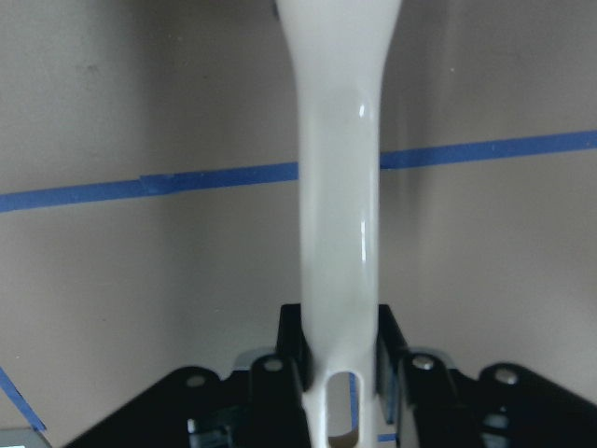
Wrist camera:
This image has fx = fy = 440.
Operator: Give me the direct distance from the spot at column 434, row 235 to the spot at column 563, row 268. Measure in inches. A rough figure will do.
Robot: 3
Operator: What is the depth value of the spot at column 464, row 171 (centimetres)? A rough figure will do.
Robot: 22
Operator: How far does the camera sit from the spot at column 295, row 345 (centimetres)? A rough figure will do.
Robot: 13
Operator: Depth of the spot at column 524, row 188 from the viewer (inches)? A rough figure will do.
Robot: 9
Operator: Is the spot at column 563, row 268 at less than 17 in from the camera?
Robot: Yes
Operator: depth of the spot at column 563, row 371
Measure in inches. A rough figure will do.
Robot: 12
